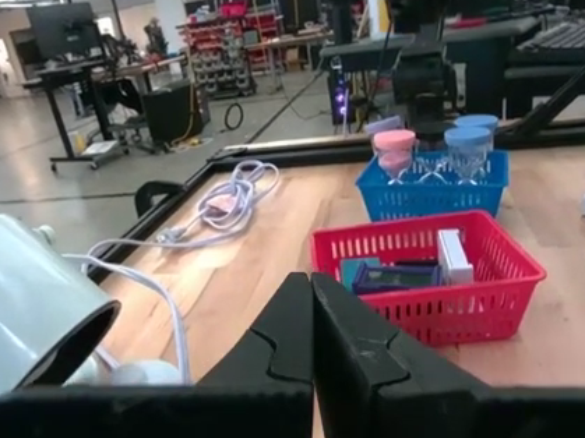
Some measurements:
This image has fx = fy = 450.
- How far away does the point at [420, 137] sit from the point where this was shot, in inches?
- approximately 19.3 inches
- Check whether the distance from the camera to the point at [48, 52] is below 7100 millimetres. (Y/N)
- Y
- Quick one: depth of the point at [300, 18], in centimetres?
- approximately 463.8 centimetres
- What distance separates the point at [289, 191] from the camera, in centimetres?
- approximately 65.9 centimetres
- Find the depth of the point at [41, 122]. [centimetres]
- approximately 514.5 centimetres
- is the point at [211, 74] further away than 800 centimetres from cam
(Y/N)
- N
